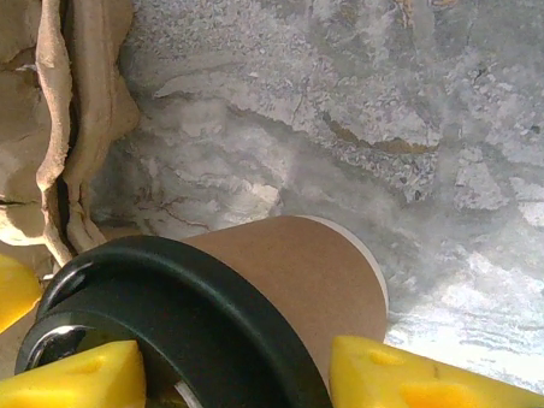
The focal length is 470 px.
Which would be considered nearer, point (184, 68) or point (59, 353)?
point (59, 353)

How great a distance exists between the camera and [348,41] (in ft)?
0.527

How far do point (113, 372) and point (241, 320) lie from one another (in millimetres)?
25

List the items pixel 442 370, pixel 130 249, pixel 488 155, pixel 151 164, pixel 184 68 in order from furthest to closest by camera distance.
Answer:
pixel 151 164 → pixel 184 68 → pixel 488 155 → pixel 130 249 → pixel 442 370

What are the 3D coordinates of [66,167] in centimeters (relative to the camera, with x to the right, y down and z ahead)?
(-7.7, -1.4, 17.0)

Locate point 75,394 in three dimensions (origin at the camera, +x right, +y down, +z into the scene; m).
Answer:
(-0.029, 0.028, 0.069)

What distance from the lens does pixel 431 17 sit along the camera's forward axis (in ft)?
0.484

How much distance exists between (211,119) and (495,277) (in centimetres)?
11.9

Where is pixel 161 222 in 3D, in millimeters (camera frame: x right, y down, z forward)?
(-52, 8, 220)

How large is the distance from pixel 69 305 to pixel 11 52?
0.542 ft

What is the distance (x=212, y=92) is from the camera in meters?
0.191

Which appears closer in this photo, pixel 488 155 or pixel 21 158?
pixel 488 155

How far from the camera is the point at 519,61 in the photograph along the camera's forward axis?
0.140 meters

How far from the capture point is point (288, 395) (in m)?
0.087

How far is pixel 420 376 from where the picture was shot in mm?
76

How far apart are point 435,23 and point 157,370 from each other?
0.128m

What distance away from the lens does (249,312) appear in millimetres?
91

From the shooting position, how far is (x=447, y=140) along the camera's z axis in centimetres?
15.3

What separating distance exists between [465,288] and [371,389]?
10.1cm

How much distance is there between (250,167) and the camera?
19.0 centimetres

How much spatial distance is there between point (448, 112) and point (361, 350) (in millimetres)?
94

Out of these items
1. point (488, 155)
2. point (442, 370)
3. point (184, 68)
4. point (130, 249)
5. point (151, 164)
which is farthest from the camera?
point (151, 164)

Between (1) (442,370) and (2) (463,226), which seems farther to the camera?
(2) (463,226)
